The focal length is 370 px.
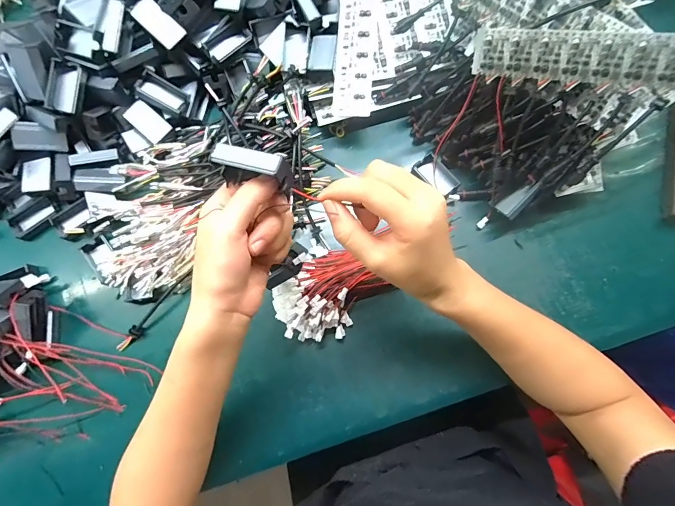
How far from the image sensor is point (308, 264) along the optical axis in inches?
15.91

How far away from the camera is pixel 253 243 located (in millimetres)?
260

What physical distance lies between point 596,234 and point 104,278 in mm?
556

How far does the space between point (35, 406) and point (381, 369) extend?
1.249 ft

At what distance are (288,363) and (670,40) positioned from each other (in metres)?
0.437

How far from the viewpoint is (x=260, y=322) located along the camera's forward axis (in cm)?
39.7

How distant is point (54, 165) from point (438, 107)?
447 millimetres

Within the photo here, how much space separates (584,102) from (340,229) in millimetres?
275

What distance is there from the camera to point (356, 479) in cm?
42.3

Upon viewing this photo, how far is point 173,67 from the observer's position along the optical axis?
1.436ft

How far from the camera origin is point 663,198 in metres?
0.433

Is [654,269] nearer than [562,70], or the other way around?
[562,70]

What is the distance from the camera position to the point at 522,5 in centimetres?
34.6

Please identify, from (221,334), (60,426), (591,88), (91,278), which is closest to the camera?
(221,334)

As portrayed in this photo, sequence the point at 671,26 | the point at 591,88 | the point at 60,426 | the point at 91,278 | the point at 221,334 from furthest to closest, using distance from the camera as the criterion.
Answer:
the point at 671,26
the point at 91,278
the point at 60,426
the point at 591,88
the point at 221,334

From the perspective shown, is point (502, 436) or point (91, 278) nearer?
point (91, 278)

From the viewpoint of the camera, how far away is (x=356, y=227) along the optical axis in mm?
257

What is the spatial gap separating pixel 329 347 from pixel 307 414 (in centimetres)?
7.1

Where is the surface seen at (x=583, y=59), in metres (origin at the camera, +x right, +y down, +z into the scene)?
(0.215, -0.169, 0.321)

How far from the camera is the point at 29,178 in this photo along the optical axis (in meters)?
0.421

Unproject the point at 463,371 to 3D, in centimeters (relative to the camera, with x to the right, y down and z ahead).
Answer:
(13.3, 12.5, 38.9)

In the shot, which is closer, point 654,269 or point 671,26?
point 654,269

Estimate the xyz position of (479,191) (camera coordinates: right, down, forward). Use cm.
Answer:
(16.2, -6.9, 41.8)
